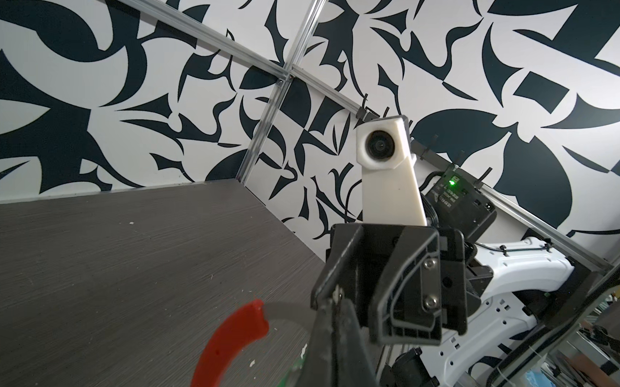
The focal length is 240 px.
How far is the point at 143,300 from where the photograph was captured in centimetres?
47.0

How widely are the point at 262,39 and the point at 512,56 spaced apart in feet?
2.252

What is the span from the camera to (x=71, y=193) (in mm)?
599

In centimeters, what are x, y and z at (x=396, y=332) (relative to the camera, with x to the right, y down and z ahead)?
(5.0, 7.4, 13.8)

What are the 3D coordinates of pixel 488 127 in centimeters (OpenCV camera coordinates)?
(47.6, -16.4, 58.9)

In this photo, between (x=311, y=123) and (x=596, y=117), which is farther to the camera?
(x=311, y=123)

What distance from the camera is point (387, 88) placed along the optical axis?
0.705 metres

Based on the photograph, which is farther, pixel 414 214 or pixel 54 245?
pixel 54 245

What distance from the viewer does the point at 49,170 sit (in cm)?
54.7

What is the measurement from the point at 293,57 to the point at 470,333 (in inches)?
33.84

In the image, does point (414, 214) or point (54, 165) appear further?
point (54, 165)

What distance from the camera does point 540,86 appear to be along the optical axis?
1.724 feet

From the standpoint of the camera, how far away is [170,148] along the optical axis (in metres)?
0.718

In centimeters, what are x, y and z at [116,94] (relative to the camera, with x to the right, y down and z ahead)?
(-41.0, -20.0, 55.0)

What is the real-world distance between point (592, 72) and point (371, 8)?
58.2cm

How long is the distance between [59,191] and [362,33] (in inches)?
33.76

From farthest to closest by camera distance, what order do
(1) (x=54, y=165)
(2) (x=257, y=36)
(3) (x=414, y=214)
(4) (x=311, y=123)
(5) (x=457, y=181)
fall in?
(4) (x=311, y=123)
(2) (x=257, y=36)
(1) (x=54, y=165)
(5) (x=457, y=181)
(3) (x=414, y=214)

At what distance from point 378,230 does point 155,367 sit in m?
0.420

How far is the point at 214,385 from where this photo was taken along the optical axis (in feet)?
0.410

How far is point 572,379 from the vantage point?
2.984ft

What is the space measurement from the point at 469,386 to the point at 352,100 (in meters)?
0.838

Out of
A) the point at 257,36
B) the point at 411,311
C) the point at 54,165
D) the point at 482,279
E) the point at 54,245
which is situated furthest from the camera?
the point at 257,36

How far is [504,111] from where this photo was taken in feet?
1.864
